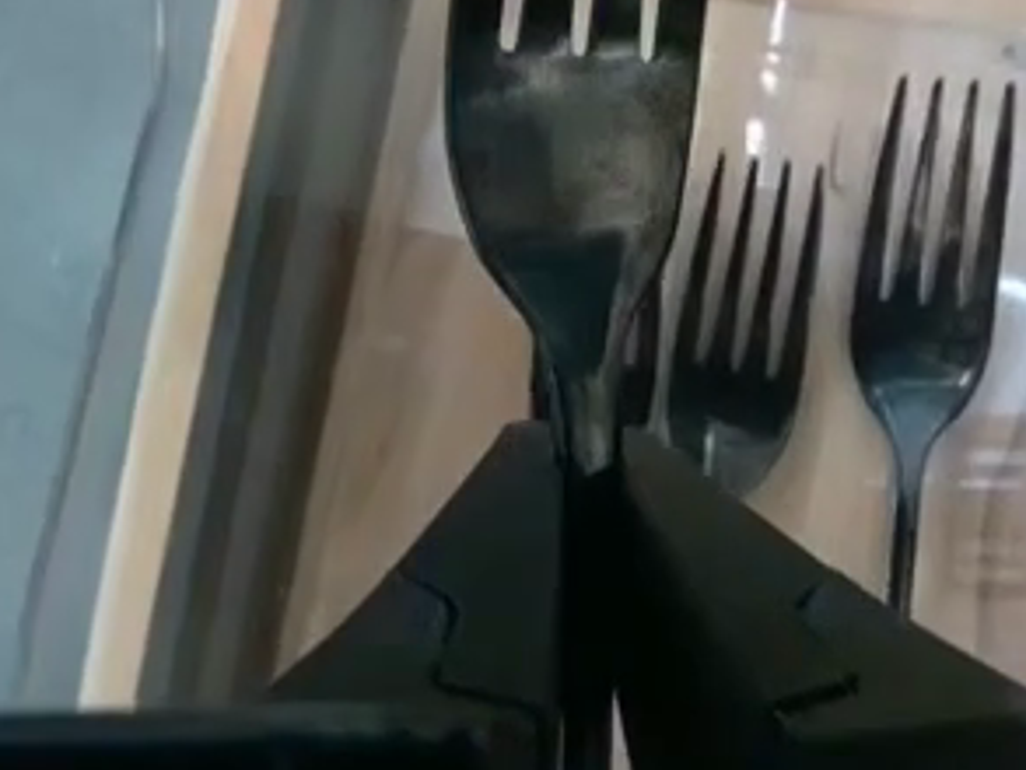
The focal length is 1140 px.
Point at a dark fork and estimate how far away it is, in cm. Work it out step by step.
Pixel: (922, 334)
Edges: (854, 338), (989, 351)
Size in pixels = √((989 - 854)² + (351 - 338)²) = 136 px
Real size ≈ 2.3 cm
Distance = focal length · real size / size in pixels = 1140 · 2.3 / 136 = 19.3 cm
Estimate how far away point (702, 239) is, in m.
0.21
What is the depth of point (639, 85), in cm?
9.6
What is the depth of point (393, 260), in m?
0.23
